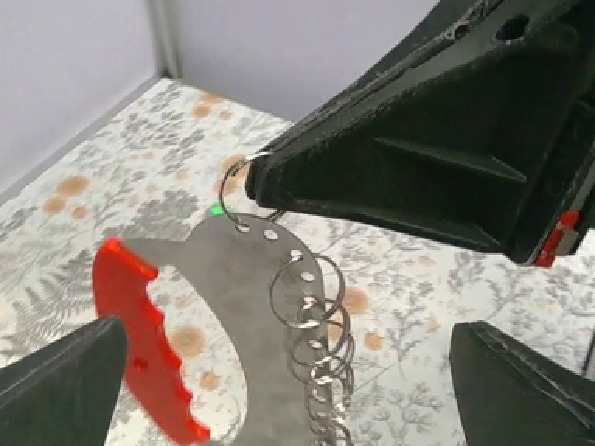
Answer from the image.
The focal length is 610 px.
true distance the spot at pixel (216,300) to the spot at pixel (10,271)	23.7 inches
the spot at pixel (198,20) depth beyond the spot at pixel (216,300)	29.3 inches
distance camera to the spot at pixel (221,232)	6.9 inches
the spot at pixel (10,271) vs the spot at pixel (490,20) nearer	The spot at pixel (490,20)
